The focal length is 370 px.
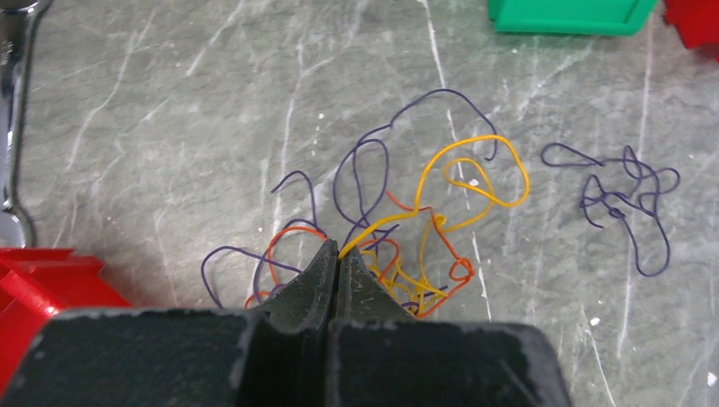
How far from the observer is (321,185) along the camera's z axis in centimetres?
26.9

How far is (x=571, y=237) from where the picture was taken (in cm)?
28.8

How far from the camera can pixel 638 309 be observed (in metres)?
0.287

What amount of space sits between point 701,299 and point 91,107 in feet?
1.613

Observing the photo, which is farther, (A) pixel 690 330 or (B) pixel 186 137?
(A) pixel 690 330

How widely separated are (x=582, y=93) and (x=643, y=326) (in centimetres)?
19.5

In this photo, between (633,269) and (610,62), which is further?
(610,62)

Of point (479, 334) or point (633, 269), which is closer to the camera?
point (479, 334)

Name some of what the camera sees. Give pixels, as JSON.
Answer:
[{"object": "separate purple cable", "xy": [623, 199]}]

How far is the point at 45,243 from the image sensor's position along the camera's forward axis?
240 millimetres

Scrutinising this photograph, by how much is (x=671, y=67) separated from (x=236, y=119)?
14.90 inches

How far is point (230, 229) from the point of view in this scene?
0.841 feet

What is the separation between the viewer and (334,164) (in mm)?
272

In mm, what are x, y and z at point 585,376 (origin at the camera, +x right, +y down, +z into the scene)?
(172, 130, 274)

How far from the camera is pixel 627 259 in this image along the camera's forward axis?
292mm

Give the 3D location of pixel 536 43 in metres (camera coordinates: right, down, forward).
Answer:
(0.151, -0.138, 0.309)

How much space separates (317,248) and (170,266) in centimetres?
10.0

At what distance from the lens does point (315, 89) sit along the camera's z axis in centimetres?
27.9
